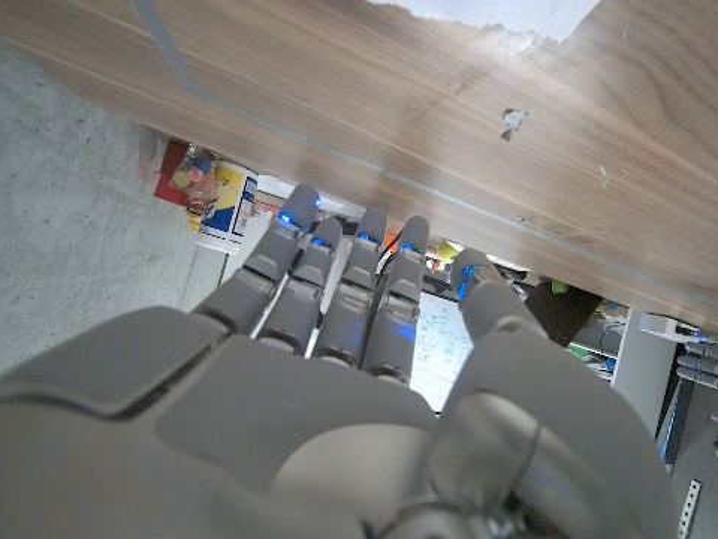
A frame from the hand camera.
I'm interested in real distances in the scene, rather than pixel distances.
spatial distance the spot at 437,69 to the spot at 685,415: 265 centimeters
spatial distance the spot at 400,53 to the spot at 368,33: 2 centimeters
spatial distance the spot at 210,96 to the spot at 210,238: 55 centimeters
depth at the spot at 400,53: 21 centimeters
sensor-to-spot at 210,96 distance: 39 centimeters
